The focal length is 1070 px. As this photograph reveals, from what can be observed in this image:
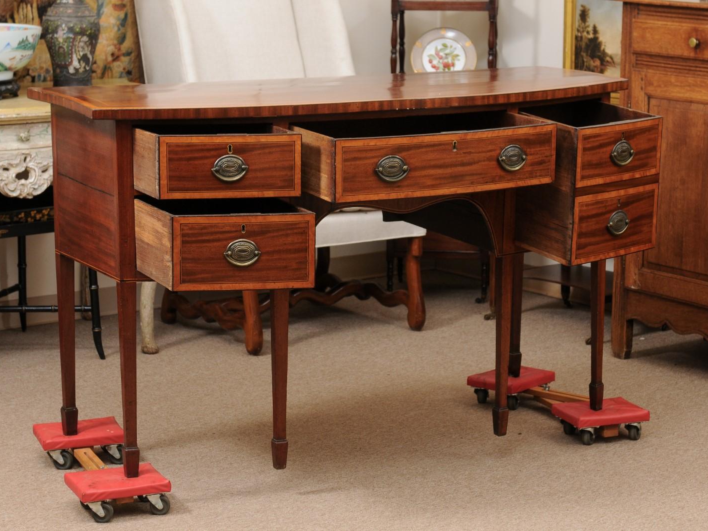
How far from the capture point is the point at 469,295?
5.02m

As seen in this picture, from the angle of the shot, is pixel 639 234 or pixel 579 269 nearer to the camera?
pixel 639 234

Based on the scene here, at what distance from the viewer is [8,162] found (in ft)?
11.8

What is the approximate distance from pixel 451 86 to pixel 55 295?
233 centimetres

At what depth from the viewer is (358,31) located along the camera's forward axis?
17.1 feet

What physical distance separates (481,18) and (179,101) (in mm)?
2943

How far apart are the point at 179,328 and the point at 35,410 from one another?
1.07m

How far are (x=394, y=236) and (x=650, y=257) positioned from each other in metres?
1.00

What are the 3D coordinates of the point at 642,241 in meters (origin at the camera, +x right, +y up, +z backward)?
(0.80, 0.07, -2.97)

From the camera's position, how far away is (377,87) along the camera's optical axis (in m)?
3.03

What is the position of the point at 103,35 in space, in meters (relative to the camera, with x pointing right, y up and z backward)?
(-1.05, 0.96, -4.49)

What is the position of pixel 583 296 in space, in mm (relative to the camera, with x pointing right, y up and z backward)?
(1025, -138, -4762)

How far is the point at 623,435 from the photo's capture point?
3.28m

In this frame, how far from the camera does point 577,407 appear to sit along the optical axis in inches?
129

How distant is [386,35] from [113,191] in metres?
3.02

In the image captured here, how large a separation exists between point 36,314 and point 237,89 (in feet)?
6.55

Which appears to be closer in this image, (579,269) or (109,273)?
(109,273)

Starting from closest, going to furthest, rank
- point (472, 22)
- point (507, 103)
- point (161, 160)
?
point (161, 160)
point (507, 103)
point (472, 22)

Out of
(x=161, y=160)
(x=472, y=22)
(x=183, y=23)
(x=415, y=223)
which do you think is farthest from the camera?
(x=472, y=22)

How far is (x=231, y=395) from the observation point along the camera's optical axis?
11.9 feet

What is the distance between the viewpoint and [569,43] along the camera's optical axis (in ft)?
15.9

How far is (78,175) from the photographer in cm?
278

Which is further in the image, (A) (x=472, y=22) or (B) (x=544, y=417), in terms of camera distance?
(A) (x=472, y=22)
